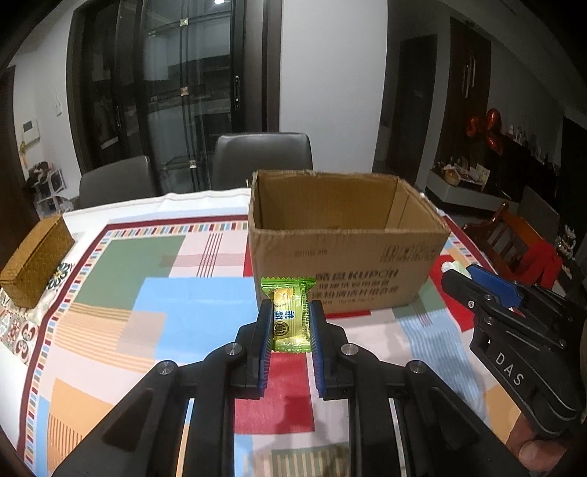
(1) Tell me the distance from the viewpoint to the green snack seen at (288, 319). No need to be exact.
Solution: Its depth is about 11 cm.
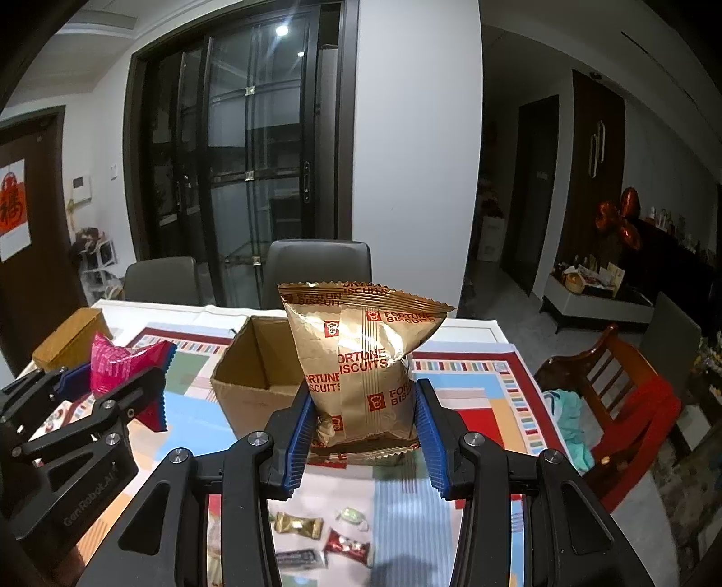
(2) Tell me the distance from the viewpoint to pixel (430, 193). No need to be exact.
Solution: Its depth is about 120 cm.
